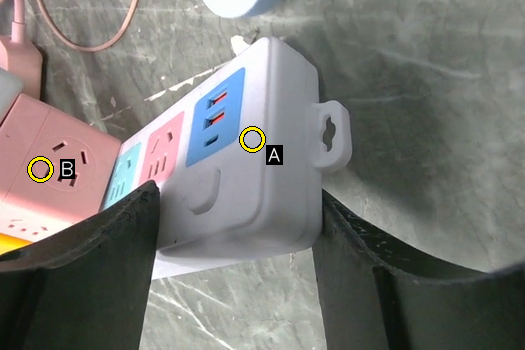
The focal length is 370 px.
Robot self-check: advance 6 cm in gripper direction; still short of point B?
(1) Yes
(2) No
(2)

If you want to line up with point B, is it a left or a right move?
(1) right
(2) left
(2)

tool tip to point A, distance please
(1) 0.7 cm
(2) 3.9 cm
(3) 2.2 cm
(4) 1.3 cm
(2)

